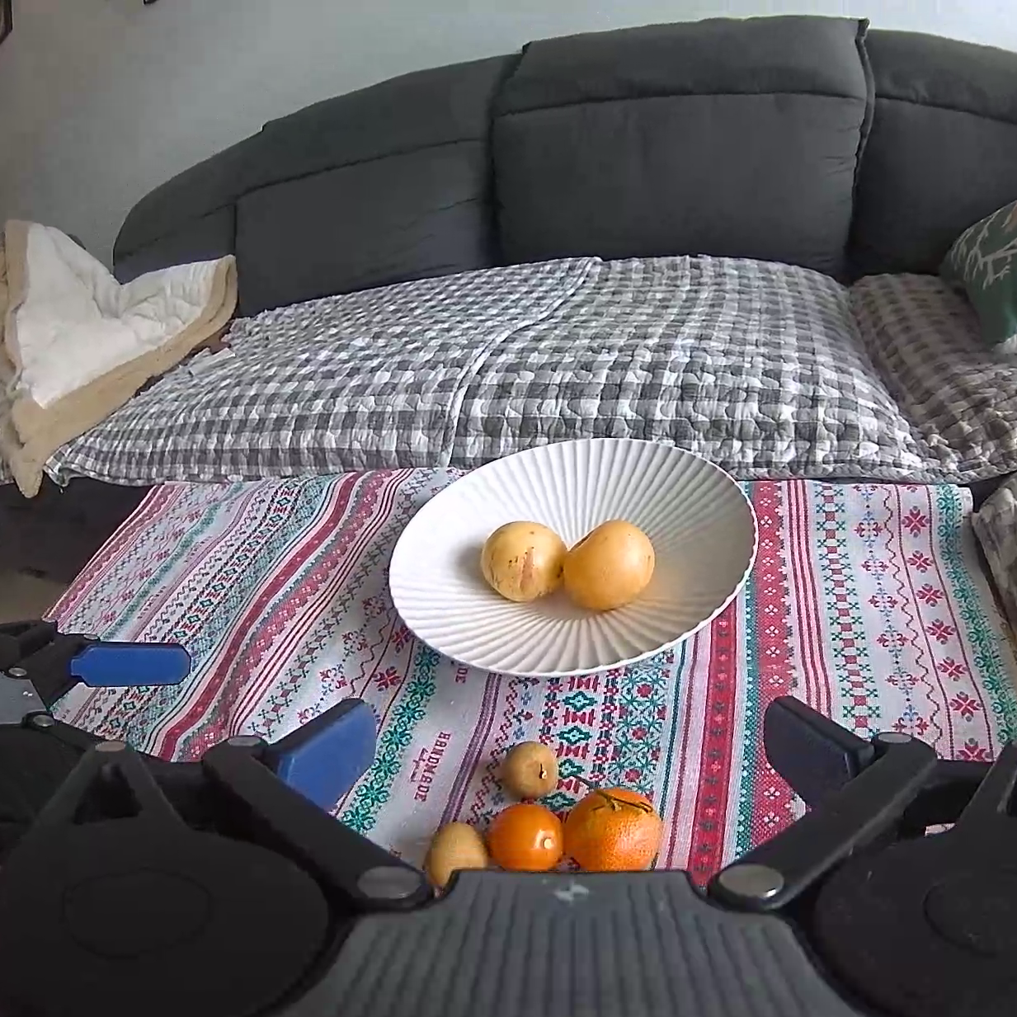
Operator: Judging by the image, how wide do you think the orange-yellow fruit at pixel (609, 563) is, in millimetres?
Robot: Close to 53 mm.
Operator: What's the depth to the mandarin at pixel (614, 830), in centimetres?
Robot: Looks like 21.6 cm.
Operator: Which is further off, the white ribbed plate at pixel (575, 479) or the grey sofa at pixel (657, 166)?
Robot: The more distant is the grey sofa.
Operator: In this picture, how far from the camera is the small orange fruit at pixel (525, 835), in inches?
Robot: Estimated at 8.7 in.
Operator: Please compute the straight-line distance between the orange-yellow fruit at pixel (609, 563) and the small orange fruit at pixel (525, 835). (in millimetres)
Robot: It comes to 151 mm.
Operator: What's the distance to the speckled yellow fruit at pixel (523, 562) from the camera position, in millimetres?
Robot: About 336 mm from the camera.
